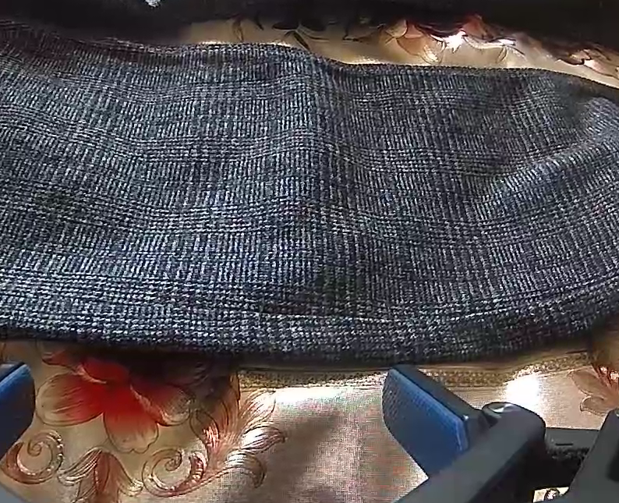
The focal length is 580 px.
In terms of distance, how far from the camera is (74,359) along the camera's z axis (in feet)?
0.533

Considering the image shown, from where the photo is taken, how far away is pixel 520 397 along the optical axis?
0.184 m

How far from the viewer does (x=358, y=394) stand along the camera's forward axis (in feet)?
0.575

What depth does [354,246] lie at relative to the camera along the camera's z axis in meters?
0.210

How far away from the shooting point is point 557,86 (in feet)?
0.941

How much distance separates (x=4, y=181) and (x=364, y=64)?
186mm

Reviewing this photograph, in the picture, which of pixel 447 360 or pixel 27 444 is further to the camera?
pixel 447 360

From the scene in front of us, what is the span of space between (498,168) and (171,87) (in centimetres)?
15.9

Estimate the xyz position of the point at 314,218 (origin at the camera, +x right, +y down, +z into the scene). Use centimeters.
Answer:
(0.2, -1.2, 21.4)

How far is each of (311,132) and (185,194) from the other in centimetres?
6.4

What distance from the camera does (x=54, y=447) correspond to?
14.8 cm

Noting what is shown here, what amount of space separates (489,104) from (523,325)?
0.427 ft

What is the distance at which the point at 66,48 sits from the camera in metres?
0.266

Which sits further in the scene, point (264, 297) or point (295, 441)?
point (264, 297)

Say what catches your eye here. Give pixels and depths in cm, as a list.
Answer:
- floral bedspread (129, 426): 15.8 cm

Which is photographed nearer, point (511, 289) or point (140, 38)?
point (511, 289)

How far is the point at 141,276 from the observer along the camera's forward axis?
0.607ft

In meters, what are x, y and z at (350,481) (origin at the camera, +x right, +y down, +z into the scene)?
(0.014, 0.066, 0.158)
